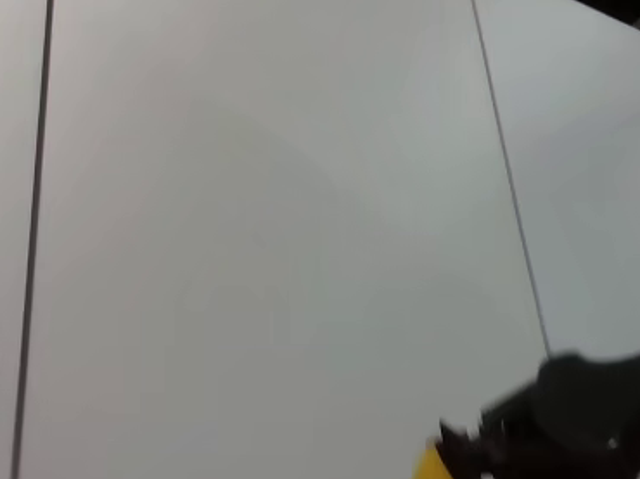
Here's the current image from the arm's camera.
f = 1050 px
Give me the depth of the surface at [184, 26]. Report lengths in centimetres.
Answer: 70.0 cm.
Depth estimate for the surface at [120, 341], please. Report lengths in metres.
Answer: 0.563 m.
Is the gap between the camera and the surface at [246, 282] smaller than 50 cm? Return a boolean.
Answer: False
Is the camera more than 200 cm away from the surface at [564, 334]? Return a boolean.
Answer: False
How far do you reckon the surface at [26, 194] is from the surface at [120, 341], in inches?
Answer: 3.8 in.
